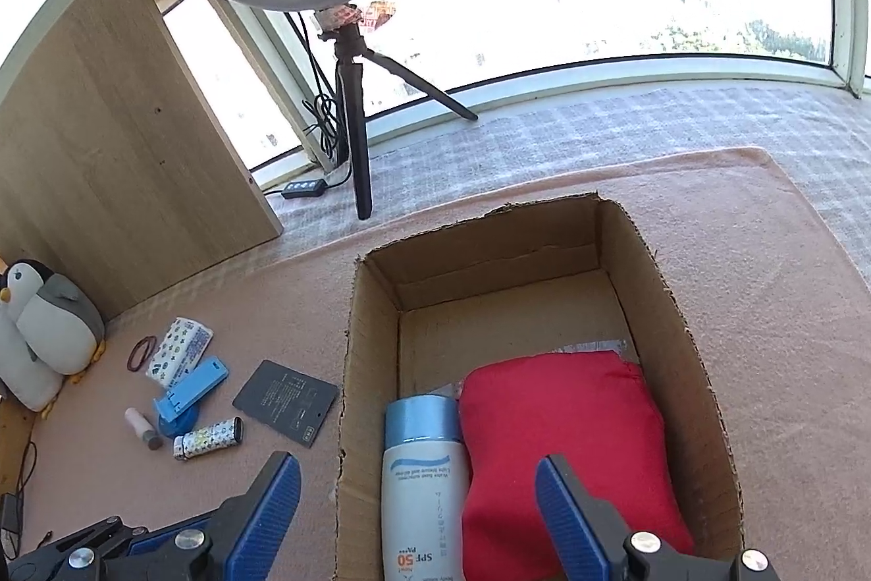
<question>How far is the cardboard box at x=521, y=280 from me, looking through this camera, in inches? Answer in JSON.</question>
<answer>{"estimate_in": 10.8}</answer>
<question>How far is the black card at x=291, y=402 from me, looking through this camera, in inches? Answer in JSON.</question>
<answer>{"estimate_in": 11.9}</answer>
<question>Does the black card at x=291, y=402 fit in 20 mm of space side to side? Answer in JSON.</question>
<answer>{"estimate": false}</answer>
